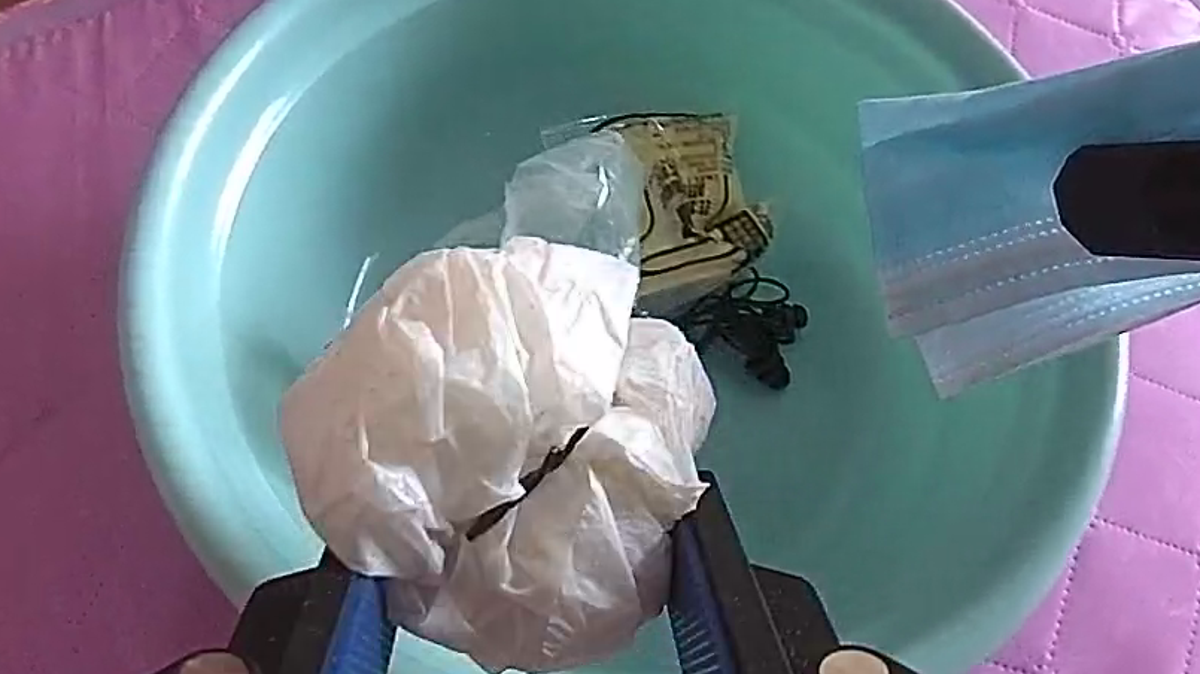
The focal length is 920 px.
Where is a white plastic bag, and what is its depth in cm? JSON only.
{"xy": [479, 361], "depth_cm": 9.9}
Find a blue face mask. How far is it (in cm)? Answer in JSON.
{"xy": [984, 273], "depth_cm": 16.6}
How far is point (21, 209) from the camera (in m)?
0.338
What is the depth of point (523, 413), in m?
0.098
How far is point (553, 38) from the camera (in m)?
0.319
